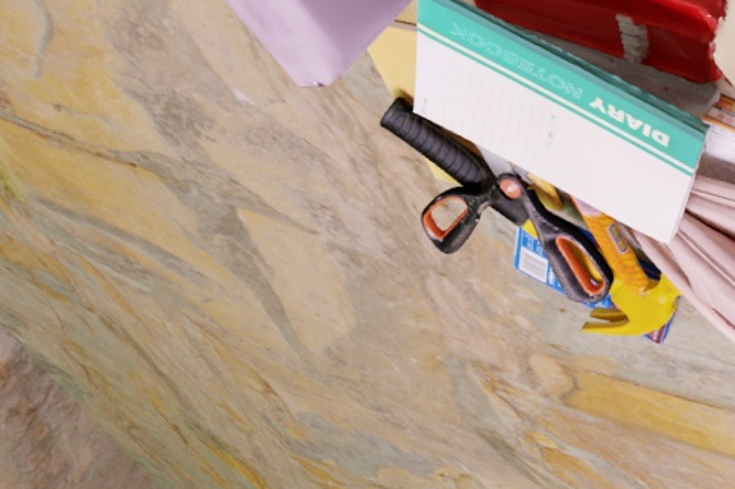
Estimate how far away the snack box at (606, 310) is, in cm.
125.9
